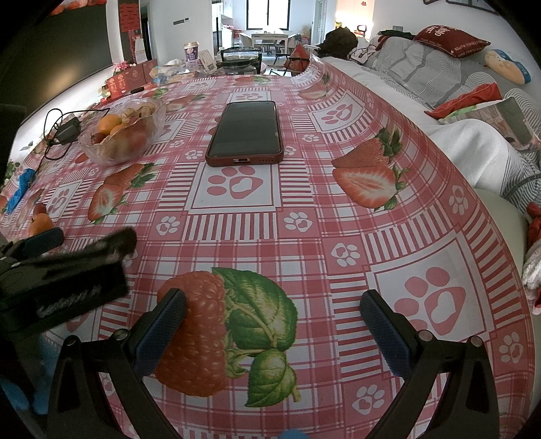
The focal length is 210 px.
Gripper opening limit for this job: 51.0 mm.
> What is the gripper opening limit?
The gripper opening limit is 51.0 mm.
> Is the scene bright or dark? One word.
Bright
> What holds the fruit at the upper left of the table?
A clear bowl or container
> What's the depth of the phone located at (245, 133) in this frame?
208 mm
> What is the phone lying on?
The phone is lying on a red and white patterned tablecloth.
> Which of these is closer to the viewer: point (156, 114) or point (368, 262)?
Point (368, 262)
